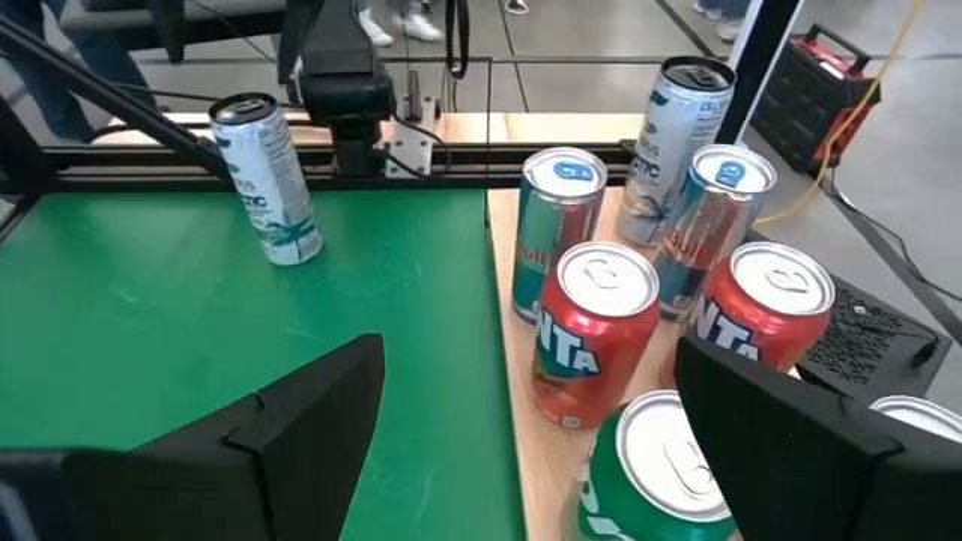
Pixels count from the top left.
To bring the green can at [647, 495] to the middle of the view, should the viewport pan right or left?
right
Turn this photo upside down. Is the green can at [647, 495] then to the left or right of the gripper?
left
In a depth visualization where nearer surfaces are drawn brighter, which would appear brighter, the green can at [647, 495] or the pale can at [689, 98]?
the green can
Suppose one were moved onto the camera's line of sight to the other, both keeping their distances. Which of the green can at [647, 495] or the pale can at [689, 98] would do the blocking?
the green can
